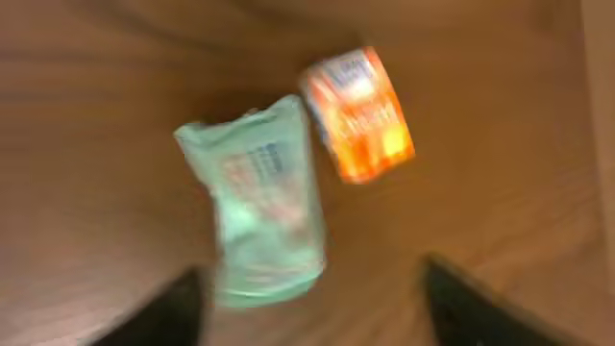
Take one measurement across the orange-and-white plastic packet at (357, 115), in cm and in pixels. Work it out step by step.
Real size ≈ 5.6 cm
Opposite edges: (321, 130), (397, 100)
Size in the image = √((397 − 321)² + (130 − 100)²) = 82 px
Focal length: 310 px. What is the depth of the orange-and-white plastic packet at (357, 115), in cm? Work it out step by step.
Distance = focal length × real size ÷ size in the image = 310 × 5.6 ÷ 82 = 21.2 cm
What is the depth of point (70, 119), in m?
0.169
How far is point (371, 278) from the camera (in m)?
0.238
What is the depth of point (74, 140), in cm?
16.9
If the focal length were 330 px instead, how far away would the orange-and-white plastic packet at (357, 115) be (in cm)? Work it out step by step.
Distance = focal length × real size ÷ size in the image = 330 × 5.6 ÷ 82 = 22.5 cm
